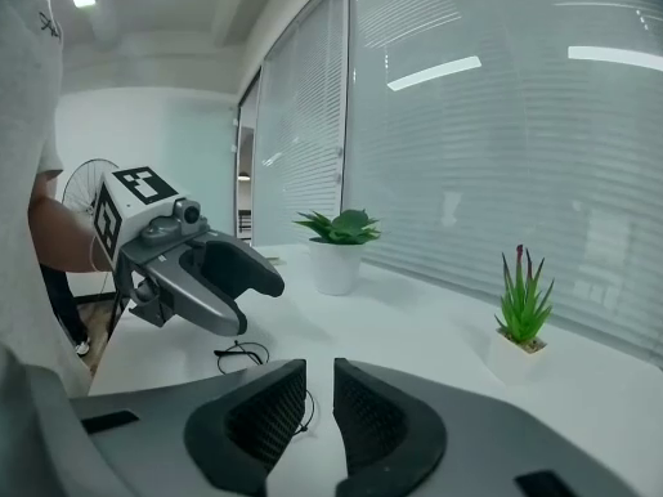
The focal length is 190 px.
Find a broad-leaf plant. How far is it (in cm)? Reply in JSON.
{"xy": [337, 229], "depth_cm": 28.4}
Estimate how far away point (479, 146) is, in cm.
31.7
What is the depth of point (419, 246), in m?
0.49
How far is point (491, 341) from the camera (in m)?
0.21
